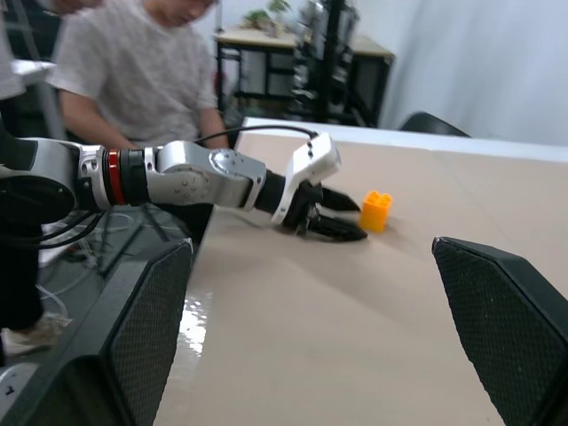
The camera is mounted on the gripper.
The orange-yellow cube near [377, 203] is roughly 2.9 centimeters across.
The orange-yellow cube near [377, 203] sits 42.1 centimeters from the camera.
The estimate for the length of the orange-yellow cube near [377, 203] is 4.6 centimeters.
